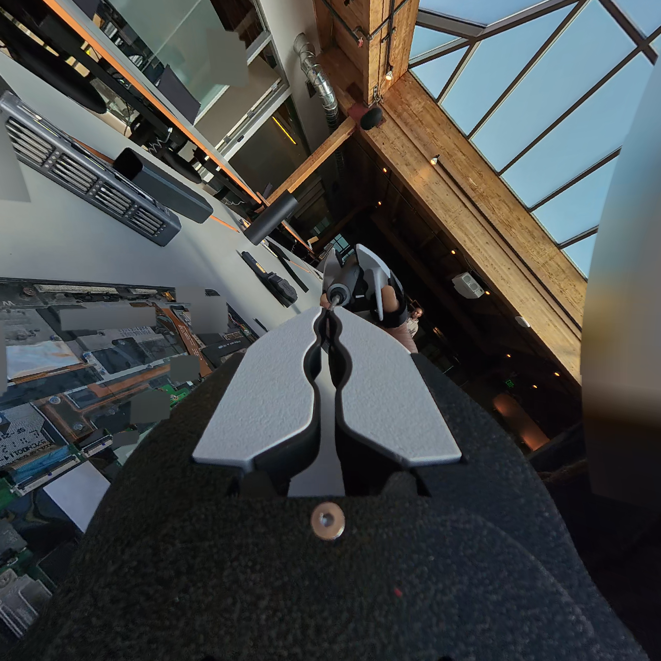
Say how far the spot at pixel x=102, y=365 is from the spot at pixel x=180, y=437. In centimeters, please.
15.7
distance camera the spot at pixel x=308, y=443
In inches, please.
2.8
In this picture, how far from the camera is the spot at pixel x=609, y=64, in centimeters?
325.3
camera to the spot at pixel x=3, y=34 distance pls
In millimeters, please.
1408
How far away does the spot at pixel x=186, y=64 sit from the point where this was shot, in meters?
3.731
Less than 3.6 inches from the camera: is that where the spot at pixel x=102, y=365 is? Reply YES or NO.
NO.
